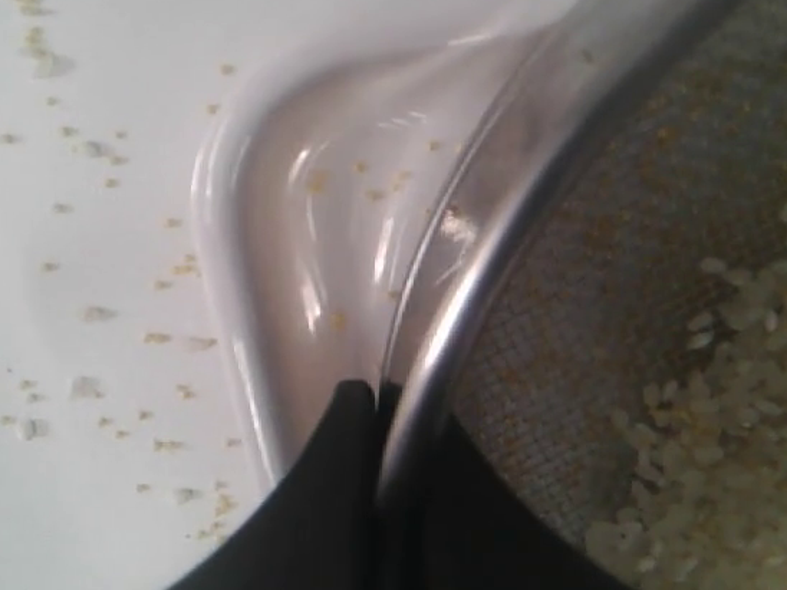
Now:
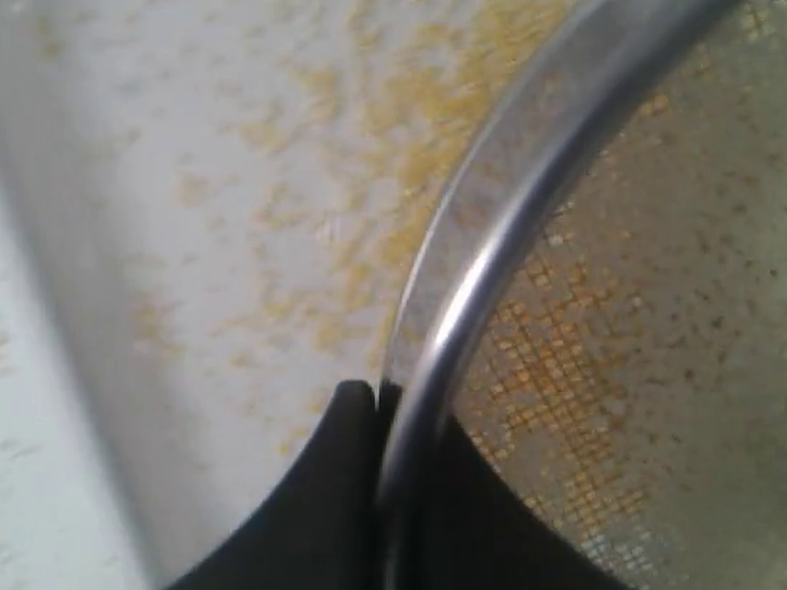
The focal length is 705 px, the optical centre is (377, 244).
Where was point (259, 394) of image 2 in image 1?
hidden
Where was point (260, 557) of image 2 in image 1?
on the gripper
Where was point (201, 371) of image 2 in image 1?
hidden
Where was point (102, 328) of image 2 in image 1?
hidden
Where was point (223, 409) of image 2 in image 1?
hidden
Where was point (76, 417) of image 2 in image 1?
hidden
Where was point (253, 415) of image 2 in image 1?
hidden
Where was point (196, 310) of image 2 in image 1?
hidden
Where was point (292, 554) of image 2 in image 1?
on the gripper
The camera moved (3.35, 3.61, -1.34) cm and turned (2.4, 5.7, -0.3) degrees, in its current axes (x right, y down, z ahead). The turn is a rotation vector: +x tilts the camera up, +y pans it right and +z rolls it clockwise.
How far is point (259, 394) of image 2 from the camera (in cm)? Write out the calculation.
Match in image 1: hidden, so can't triangulate
Estimated depth ≈ 16.3 cm
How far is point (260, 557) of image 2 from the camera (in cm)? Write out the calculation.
Match in image 1: it moves with the camera, so can't triangulate
Estimated depth ≈ 6.9 cm
